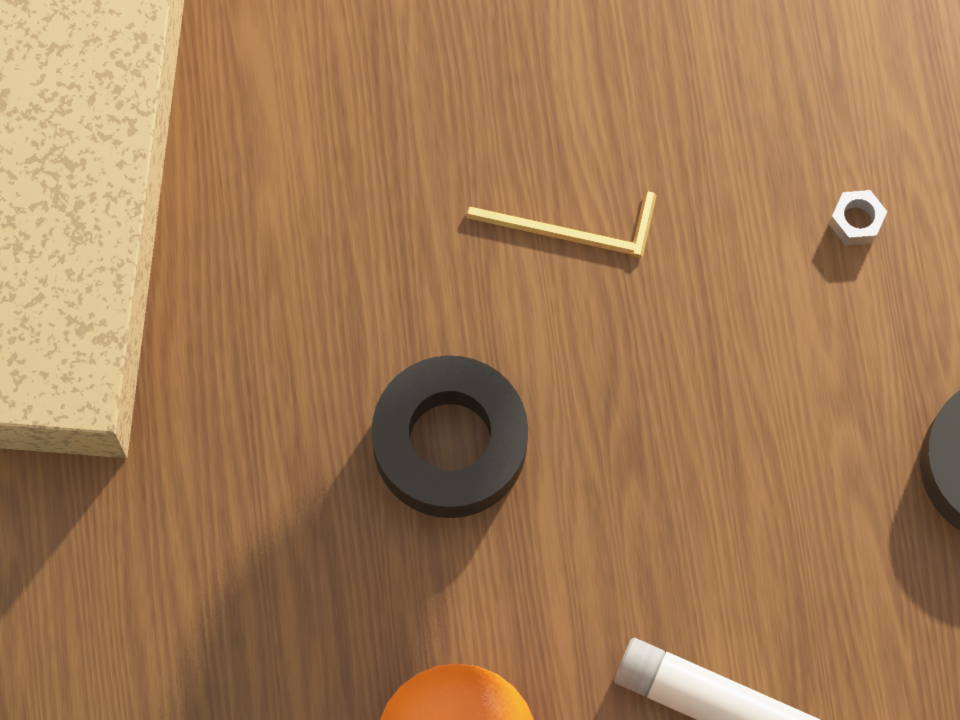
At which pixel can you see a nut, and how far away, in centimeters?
(865,204), 102.6 centimeters

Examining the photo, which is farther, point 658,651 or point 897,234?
point 897,234

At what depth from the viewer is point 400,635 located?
0.979 m

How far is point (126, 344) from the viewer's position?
0.974 meters

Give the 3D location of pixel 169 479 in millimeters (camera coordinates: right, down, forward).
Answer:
(-122, 47, 996)

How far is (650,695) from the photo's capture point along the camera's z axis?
961mm

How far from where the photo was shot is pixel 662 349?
3.327 ft

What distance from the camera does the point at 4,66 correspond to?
3.300ft

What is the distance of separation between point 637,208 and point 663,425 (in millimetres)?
92

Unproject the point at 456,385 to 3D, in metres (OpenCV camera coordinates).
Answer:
(-0.009, 0.010, 0.989)

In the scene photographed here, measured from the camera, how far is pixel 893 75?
1.050m

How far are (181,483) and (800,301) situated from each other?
0.258 m

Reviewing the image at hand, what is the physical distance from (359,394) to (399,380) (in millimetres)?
25

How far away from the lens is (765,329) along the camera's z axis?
3.336 feet

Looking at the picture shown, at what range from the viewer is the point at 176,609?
98.1 cm

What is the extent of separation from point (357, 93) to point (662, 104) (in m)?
0.126

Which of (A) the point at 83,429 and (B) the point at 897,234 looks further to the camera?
(B) the point at 897,234
